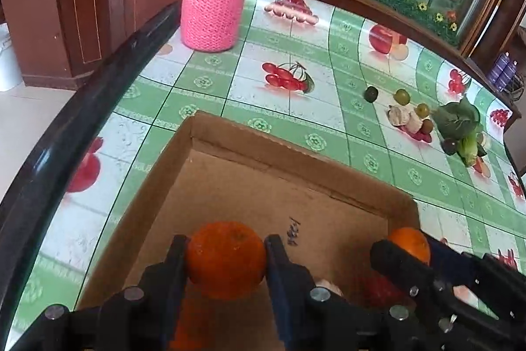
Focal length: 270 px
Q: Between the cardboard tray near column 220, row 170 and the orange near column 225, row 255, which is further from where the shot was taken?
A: The cardboard tray is the more distant one.
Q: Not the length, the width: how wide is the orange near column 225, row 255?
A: Roughly 0.033 m.
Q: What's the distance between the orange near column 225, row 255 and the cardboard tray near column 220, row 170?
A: Straight line: 0.120 m.
